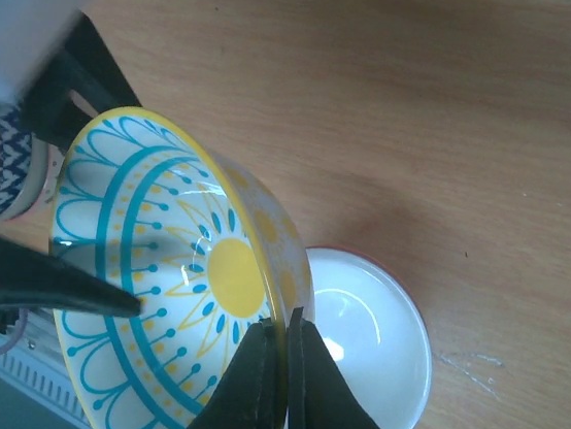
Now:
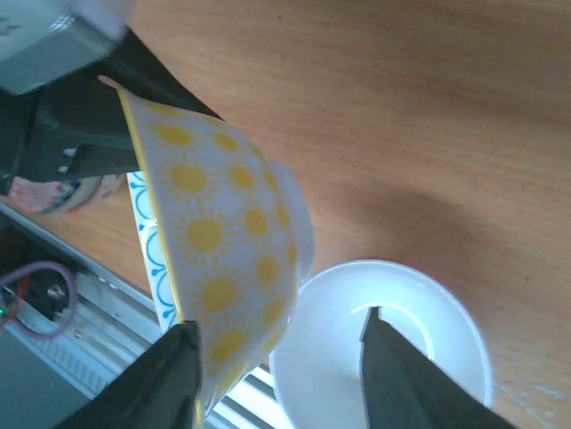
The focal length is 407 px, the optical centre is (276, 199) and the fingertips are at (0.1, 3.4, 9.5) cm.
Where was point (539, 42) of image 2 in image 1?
[465, 27]
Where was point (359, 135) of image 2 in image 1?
[301, 125]
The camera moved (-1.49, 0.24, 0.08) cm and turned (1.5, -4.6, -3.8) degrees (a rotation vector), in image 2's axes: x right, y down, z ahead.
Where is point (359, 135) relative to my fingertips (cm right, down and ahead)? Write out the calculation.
In image 1: (301, 125)
Lens distortion: small
Without the rotation = (301, 125) rotated by (-1.5, 4.6, 3.8) degrees = (338, 138)
Shift in x = 338 - 359 = -21 px
Pixels from centre = 338 - 276 = 62 px
Depth = (focal length × move right - pixels from centre × move ahead) / shift = (407 × (-1.49) - 62 × 0.08) / (-21) = (-606.43 - 4.96) / (-21) = -611.39 / (-21) = 29.1 cm
Right of the camera = (x - centre x) × depth / focal length = (359 - 276) × 29.1 / 407 = 5.9 cm
Down from the camera = (y - centre y) × depth / focal length = (135 - 199) × 29.1 / 407 = -4.6 cm
Offset = (right, down, depth) - fingertips = (5.9, -4.6, 29.1) - (0.1, 3.4, 9.5) = (5.8, -8.0, 19.6) cm
Would closing now pinch that exact spot? no
